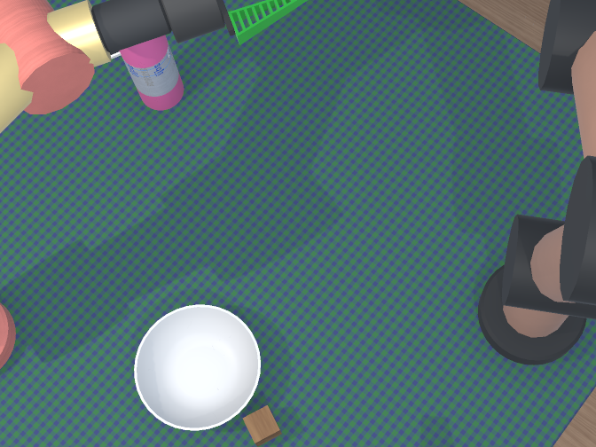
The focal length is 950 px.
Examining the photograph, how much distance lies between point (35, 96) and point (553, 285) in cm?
53.4

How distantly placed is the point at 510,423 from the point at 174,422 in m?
0.40

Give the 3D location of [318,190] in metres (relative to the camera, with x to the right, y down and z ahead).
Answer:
(0.027, -0.043, 1.240)

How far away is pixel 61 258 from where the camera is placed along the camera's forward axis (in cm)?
122.9

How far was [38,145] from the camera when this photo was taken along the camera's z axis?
128.7 centimetres

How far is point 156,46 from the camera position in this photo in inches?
45.78

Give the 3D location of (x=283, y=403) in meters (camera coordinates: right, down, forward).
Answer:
(-0.018, 0.216, 1.148)

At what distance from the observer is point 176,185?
1.25 meters

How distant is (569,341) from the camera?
1116 millimetres

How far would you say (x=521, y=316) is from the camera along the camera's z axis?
1.07m

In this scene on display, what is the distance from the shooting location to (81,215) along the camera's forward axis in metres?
1.25

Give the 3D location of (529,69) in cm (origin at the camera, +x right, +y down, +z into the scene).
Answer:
(31.4, -20.9, 128.2)

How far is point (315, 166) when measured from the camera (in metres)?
1.25

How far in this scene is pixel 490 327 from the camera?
1.13m

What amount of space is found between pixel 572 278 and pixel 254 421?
23.07 inches
